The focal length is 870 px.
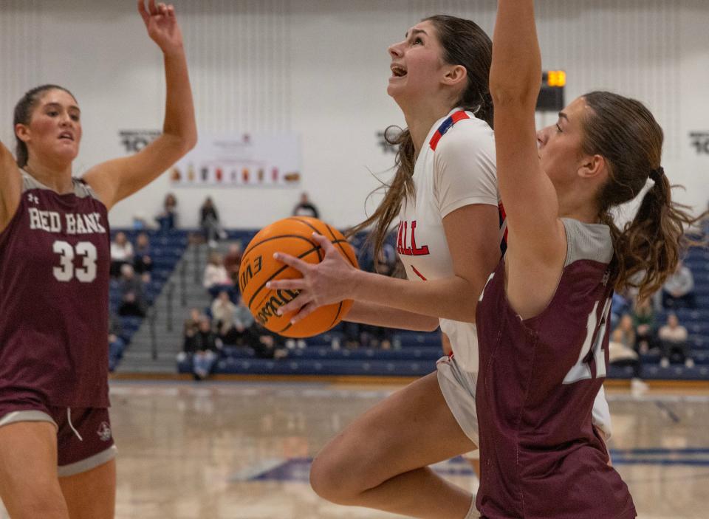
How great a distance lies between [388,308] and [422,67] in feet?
2.76

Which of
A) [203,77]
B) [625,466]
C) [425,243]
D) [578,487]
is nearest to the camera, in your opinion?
[578,487]

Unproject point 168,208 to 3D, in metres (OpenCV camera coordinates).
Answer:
(-4.06, -1.11, 18.92)

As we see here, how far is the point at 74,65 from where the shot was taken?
19.6 metres

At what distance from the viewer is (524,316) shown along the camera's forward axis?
215 centimetres

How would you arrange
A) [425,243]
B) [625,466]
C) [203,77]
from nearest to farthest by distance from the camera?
[425,243], [625,466], [203,77]

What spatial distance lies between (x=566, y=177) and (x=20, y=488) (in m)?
1.97

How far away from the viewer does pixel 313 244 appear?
102 inches

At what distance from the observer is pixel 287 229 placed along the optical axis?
2656 millimetres

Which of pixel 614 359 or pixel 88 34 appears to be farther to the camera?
pixel 88 34

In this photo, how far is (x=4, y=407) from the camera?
3.02 meters

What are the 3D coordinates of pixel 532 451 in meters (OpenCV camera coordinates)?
(0.44, 0.47, 2.14)

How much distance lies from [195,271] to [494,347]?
15.3m

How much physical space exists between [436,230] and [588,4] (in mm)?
17918

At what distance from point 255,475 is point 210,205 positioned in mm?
12683

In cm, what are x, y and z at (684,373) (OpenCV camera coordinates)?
(510, 175, 1341)

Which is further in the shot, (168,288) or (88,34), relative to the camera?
(88,34)

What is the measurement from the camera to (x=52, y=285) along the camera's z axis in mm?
3188

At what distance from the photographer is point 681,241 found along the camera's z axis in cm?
259

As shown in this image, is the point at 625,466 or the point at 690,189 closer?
the point at 625,466

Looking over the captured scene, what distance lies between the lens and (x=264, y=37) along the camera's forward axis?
63.6 ft

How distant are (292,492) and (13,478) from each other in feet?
10.7

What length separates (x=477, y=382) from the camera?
2328 mm
